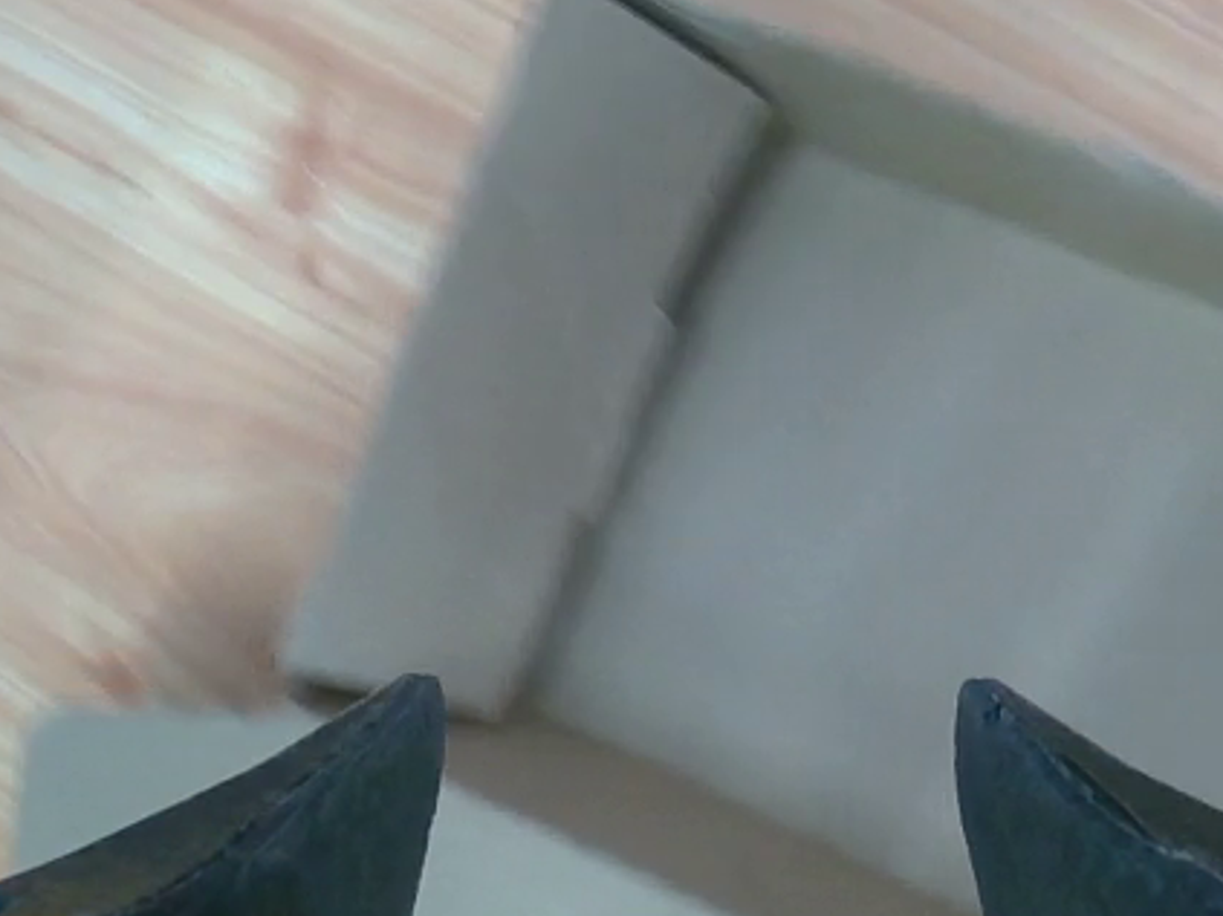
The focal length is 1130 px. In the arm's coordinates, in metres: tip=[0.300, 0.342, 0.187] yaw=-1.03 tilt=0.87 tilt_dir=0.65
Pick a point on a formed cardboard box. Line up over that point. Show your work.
Formed cardboard box: at (834, 394)
Going straight down, the gripper lands at: (762, 620)
Offset right in the picture ≈ 0.020 m
Offset up in the picture ≈ 0.063 m
Picture right, in the arm's axes = (cos(yaw), sin(yaw)) = (cos(-1.03), sin(-1.03)) = (0.515, -0.857)
Picture up, in the arm's axes = (-sin(yaw), cos(yaw)) = (0.857, 0.515)
Move = offset right * picture right + offset up * picture up = 0.020 * (0.515, -0.857) + 0.063 * (0.857, 0.515) = (0.064, 0.015) m
Target = tip + move = (0.300, 0.342) + (0.064, 0.015) = (0.364, 0.357) m
Distance to move = sqrt(0.064^2 + 0.015^2) = 0.066 m
Lined up before the move (within 0.02 m)? 0.066 >= 0.02, so no
